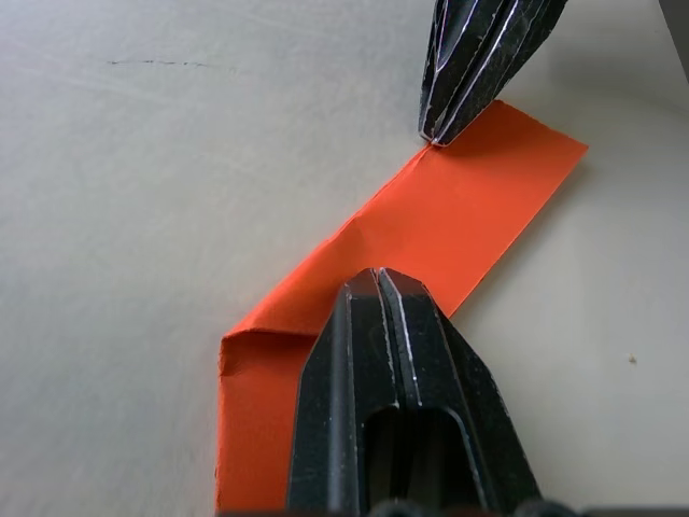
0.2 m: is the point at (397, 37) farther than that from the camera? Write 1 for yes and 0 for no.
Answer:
0
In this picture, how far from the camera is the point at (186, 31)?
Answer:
0.146 m
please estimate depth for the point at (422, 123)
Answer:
0.129 m
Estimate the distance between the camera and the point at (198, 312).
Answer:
0.098 m
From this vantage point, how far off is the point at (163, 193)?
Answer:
0.114 m
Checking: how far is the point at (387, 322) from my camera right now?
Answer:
0.071 m
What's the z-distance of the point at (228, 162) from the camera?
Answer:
0.121 m
